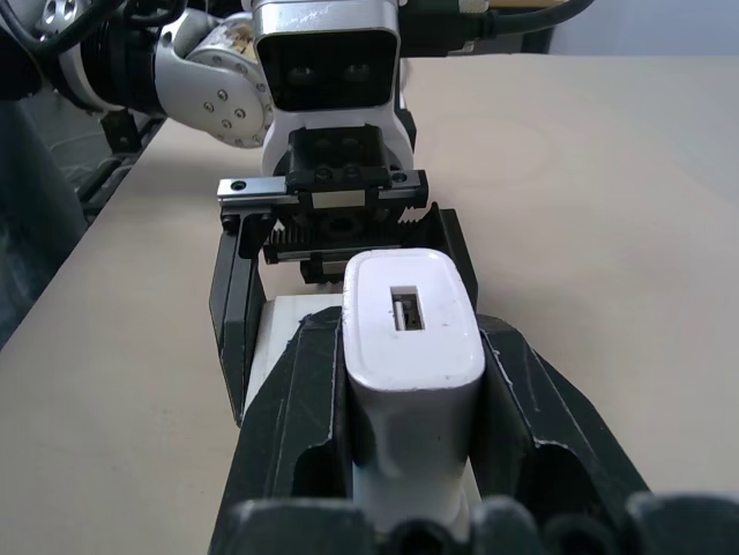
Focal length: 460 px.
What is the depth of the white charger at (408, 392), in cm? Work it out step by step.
True size ~ 1.9 cm
Edges: (353, 392), (476, 392)
Size in pixels = 476 - 353 = 123 px
Depth = focal length * true size / size in pixels = 460 * 1.9 / 123 = 7.1 cm
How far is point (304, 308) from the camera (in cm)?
13.8
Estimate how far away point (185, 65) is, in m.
0.229
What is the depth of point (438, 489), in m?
0.084
